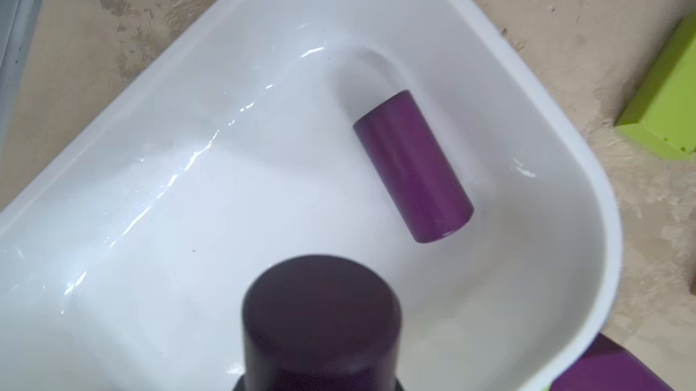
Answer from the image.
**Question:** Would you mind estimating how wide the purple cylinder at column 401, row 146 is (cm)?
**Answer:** approx. 2.8 cm

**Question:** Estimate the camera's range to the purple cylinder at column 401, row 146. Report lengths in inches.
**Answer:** approx. 6.0 in

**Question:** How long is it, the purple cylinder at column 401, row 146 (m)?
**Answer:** approx. 0.060 m

